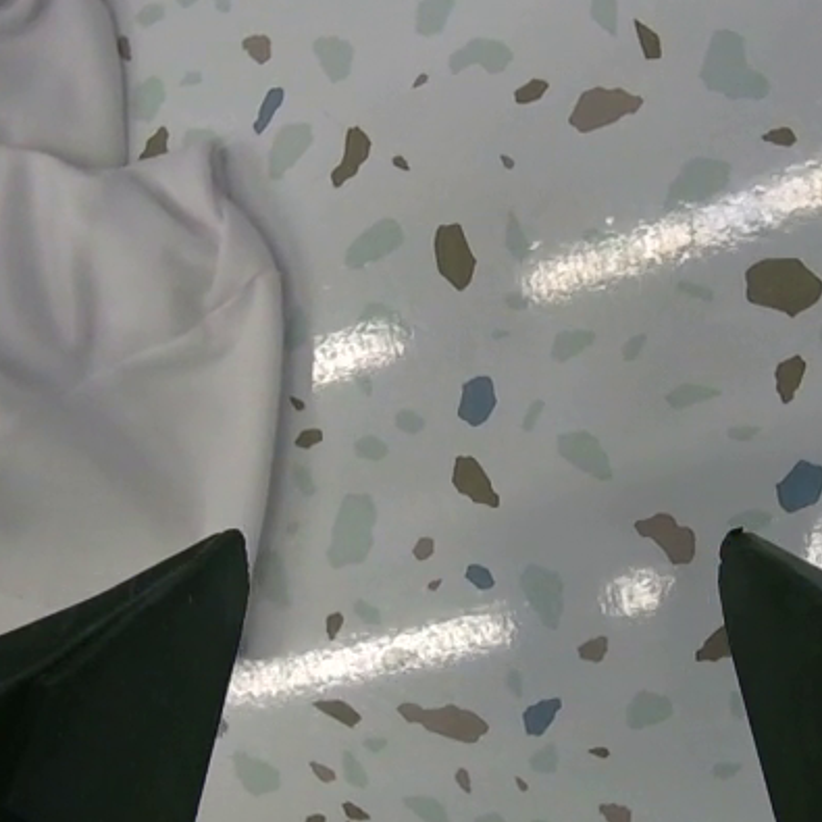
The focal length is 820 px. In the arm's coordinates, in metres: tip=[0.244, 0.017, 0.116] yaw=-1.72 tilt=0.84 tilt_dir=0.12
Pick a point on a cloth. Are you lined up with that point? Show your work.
Cloth: pixel (44, 321)
Going straight down, the gripper lands at: (585, 486)
Gap right in the image ≈ -0.169 m
Gap up in the image ≈ 0.053 m
Image right, in the arm's axes = (cos(yaw), sin(yaw)) = (cos(-1.72), sin(-1.72)) = (-0.149, -0.989)
Image up, in the arm's axes = (-sin(yaw), cos(yaw)) = (0.989, -0.149)
Move = gap right · image right + gap up · image up = -0.169 · (-0.149, -0.989) + 0.053 · (0.989, -0.149) = (0.078, 0.159) m
Target = tip + move = (0.244, 0.017) + (0.078, 0.159) = (0.322, 0.176) m
Distance to move = √(0.078² + 0.159²) = 0.177 m
Lined up (within 0.02 m)? 0.177 ≥ 0.02, so no
